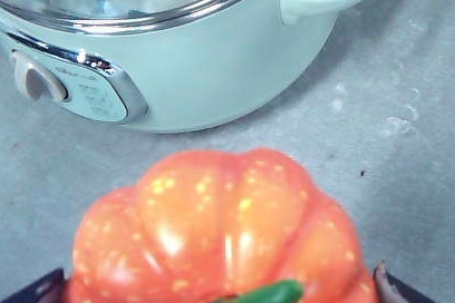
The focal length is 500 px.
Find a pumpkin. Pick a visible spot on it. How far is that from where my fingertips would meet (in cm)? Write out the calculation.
Where the fingertips would meet: at (219, 282), depth ~ 13.4 cm
Pumpkin: at (222, 300), depth ~ 9.7 cm
Forward = object depth - fingertip depth = 9.7 - 13.4 = -3.7 cm
Right of the fingertips ~ 0.1 cm
Down from the fingertips ~ -0.4 cm
Distance = sqrt(forward**2 + right**2 + down**2) = sqrt((-3.7)**2 + 0.1**2 + (-0.4)**2) = 3.7 cm
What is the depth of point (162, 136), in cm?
38.3
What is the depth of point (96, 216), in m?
0.11
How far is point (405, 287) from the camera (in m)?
0.10
